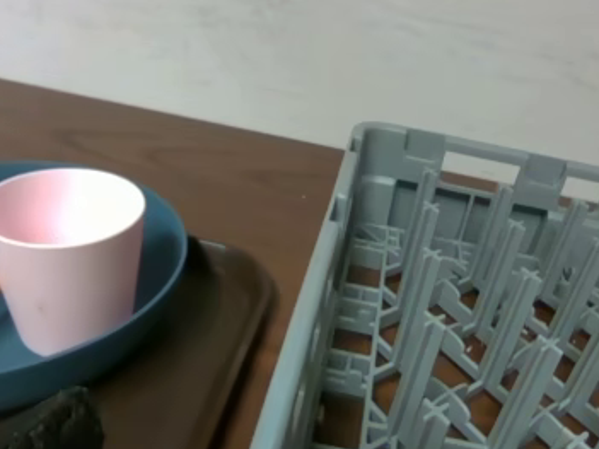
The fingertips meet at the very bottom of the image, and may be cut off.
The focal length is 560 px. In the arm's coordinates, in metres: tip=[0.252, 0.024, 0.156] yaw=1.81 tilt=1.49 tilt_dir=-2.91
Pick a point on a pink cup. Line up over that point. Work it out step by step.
Pink cup: pixel (60, 215)
Where the gripper would land: below the image
Gap right in the image: about -0.155 m
Gap up in the image: about 0.204 m
Image right, in the arm's axes = (cos(yaw), sin(yaw)) = (cos(1.81), sin(1.81)) = (-0.237, 0.972)
Image up, in the arm's axes = (-sin(yaw), cos(yaw)) = (-0.972, -0.237)
Move = gap right * image right + gap up * image up = -0.155 * (-0.237, 0.972) + 0.204 * (-0.972, -0.237) = (-0.162, -0.199) m
Target = tip + move = (0.252, 0.024) + (-0.162, -0.199) = (0.090, -0.175) m
Length of the move = sqrt((-0.162)^2 + (-0.199)^2) = 0.257 m
Lined up before the move (within 0.02 m)? 0.257 >= 0.02, so no
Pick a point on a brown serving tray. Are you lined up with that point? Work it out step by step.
Brown serving tray: pixel (162, 395)
Where the gripper would land: below the image
Gap right in the image: about -0.082 m
Gap up in the image: about 0.146 m
Image right, in the arm's axes = (cos(yaw), sin(yaw)) = (cos(1.81), sin(1.81)) = (-0.237, 0.972)
Image up, in the arm's axes = (-sin(yaw), cos(yaw)) = (-0.972, -0.237)
Move = gap right * image right + gap up * image up = -0.082 * (-0.237, 0.972) + 0.146 * (-0.972, -0.237) = (-0.122, -0.114) m
Target = tip + move = (0.252, 0.024) + (-0.122, -0.114) = (0.130, -0.090) m
Length of the move = sqrt((-0.122)^2 + (-0.114)^2) = 0.167 m
Lined up (within 0.02 m)? 0.167 >= 0.02, so no
